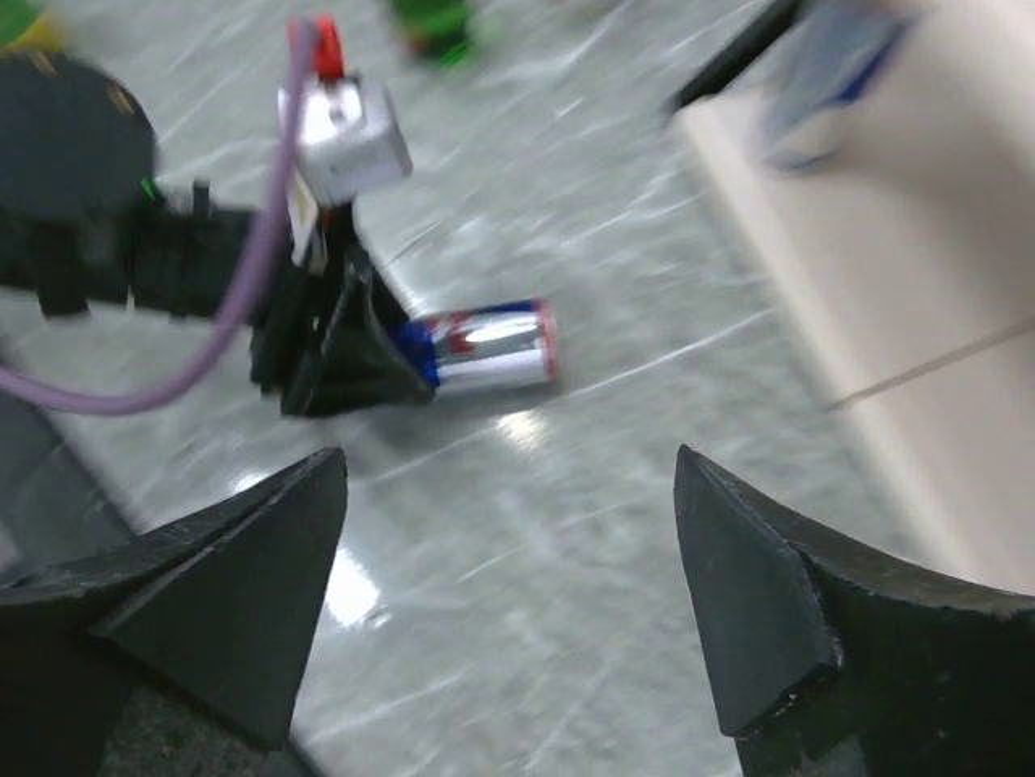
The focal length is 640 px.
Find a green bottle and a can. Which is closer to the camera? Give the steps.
Green bottle: pixel (437, 25), depth ≈ 45.8 cm
Can: pixel (502, 347), depth ≈ 37.6 cm
Compare the depths: 37.6 < 45.8
Answer: can
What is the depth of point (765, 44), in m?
0.424
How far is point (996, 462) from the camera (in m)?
0.356
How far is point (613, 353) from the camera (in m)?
0.416
